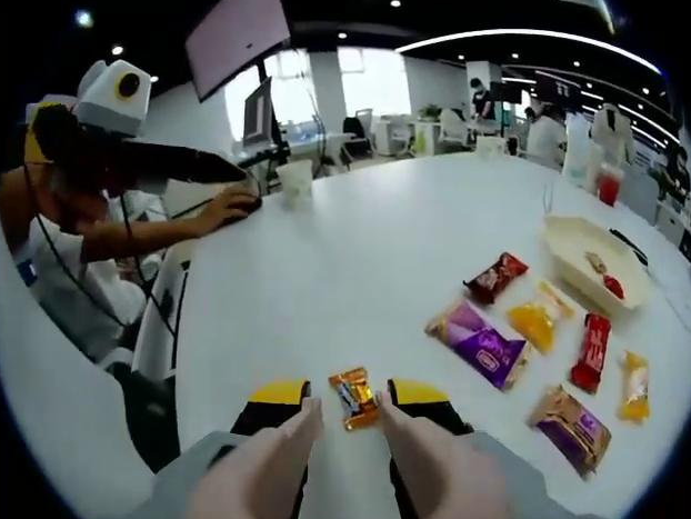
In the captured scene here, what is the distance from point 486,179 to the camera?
489 millimetres

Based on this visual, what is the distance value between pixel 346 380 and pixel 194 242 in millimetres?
433

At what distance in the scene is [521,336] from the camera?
15.0cm

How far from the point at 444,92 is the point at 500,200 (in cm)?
641.4

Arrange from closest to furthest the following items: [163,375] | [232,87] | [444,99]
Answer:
[163,375] < [232,87] < [444,99]

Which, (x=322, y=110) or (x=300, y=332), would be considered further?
(x=322, y=110)

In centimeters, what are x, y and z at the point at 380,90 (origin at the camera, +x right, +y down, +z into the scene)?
(76.5, -384.4, 429.1)

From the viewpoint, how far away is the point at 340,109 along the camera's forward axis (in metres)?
4.255

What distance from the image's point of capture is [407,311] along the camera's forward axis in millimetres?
201

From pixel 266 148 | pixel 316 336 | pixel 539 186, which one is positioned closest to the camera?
pixel 316 336

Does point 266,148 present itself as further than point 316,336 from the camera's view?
Yes

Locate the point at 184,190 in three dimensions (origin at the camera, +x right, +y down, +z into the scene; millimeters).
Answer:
(-3065, -1356, 3606)

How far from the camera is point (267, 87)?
0.576m

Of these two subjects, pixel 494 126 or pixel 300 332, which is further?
pixel 494 126

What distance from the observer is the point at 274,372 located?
16.7cm

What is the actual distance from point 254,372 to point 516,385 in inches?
8.08

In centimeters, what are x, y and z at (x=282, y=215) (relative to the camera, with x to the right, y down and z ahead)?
(-12.1, -8.6, 43.8)

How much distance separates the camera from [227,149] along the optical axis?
3582 mm

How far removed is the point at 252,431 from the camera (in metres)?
0.058

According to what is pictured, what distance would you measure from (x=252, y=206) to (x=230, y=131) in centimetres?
415.5

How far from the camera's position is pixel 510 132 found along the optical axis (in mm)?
2807

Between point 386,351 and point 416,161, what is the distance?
2.164 feet

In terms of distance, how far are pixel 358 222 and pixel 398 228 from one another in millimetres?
64
